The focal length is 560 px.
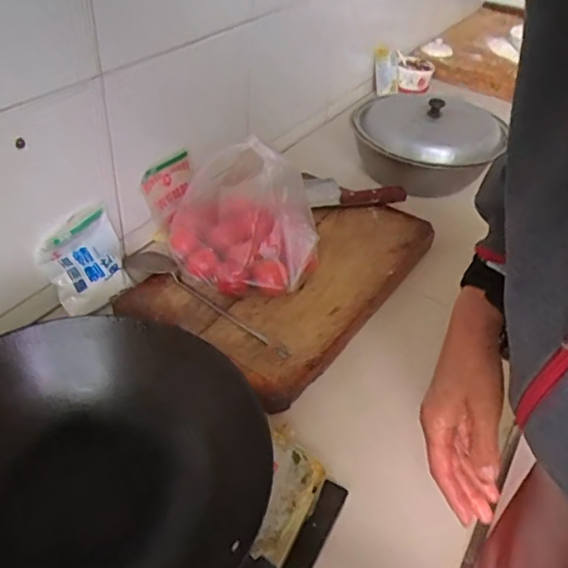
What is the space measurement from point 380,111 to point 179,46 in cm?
52.3

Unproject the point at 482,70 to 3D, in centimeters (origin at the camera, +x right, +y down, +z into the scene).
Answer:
(59.9, -64.4, 168.5)

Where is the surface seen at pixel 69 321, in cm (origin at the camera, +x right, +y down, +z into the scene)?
(-20.6, 3.6, 53.8)

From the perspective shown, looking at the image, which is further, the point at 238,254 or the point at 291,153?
the point at 291,153

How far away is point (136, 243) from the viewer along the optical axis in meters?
0.881

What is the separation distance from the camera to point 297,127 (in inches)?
47.54

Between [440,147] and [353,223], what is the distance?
27.0cm

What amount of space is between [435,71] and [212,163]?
3.660 feet

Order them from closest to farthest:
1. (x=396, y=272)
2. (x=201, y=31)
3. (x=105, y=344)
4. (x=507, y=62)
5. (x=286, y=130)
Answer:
(x=105, y=344), (x=201, y=31), (x=396, y=272), (x=286, y=130), (x=507, y=62)

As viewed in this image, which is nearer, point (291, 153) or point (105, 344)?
point (105, 344)

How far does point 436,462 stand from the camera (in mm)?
468

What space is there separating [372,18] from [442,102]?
0.463m

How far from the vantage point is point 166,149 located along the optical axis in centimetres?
91.4

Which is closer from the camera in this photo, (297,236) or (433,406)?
(433,406)

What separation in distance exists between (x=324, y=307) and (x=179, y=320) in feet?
0.667

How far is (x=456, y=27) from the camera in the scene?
195.1cm

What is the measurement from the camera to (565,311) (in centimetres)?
24.1

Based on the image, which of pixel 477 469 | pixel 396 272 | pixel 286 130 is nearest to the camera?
pixel 477 469

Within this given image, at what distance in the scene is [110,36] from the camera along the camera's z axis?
59.1 centimetres

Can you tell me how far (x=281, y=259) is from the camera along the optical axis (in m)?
0.775

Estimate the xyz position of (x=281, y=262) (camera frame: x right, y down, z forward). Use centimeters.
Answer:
(-0.4, -2.9, 76.7)

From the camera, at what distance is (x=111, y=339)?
0.547 meters

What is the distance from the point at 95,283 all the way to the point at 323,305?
0.312m
